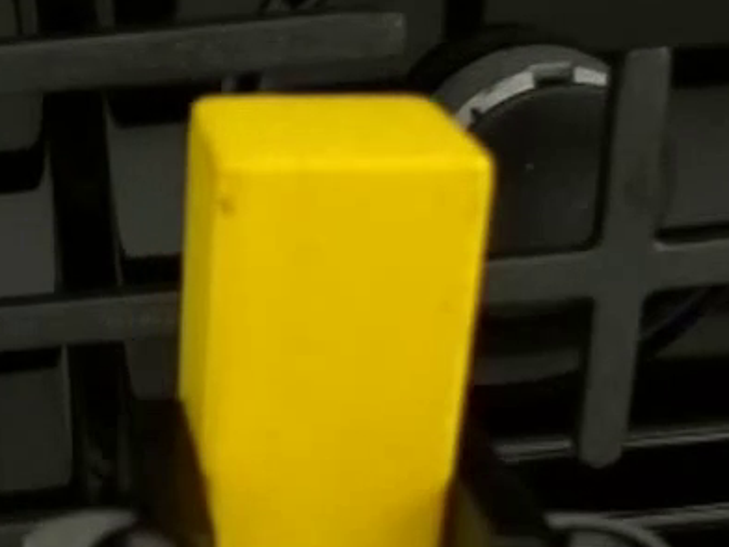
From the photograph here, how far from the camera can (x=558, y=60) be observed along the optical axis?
30.1 cm

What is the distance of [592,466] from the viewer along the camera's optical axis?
0.986 feet

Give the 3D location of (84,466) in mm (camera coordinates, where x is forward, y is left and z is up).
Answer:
(294, 61, -42)

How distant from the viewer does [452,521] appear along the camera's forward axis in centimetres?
15.6

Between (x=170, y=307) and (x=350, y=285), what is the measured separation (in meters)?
0.110

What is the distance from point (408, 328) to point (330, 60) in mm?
100

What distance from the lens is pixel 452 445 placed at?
0.157m

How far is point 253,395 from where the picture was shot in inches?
5.91

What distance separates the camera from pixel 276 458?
6.02 inches

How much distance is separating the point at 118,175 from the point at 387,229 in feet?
0.454

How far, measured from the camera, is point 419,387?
0.508 feet

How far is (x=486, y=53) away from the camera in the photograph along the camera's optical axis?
12.11 inches

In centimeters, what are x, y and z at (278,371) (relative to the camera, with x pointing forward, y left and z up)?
(15.0, 0.9, -1.1)

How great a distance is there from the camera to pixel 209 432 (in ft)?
0.495

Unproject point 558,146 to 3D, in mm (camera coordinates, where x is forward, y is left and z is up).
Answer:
(298, -38, 26)
